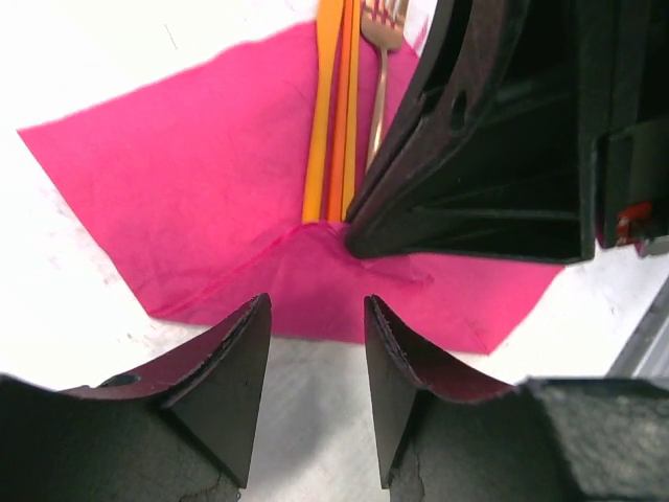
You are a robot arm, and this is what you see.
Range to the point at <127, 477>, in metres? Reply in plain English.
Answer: The z-distance from the camera to the point at <127, 477> is 0.05 m.
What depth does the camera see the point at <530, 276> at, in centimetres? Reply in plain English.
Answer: The camera is separated from the point at <530, 276> by 23 cm.
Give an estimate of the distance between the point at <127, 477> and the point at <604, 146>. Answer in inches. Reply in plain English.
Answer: A straight line from the point at <127, 477> to the point at <604, 146> would be 4 in long.
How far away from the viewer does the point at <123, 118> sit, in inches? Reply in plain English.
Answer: Seen from the camera, the point at <123, 118> lies at a depth of 7 in.
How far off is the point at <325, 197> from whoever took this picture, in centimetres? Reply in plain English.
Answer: The estimated depth of the point at <325, 197> from the camera is 20 cm.
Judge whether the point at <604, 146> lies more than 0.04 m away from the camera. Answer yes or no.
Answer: Yes
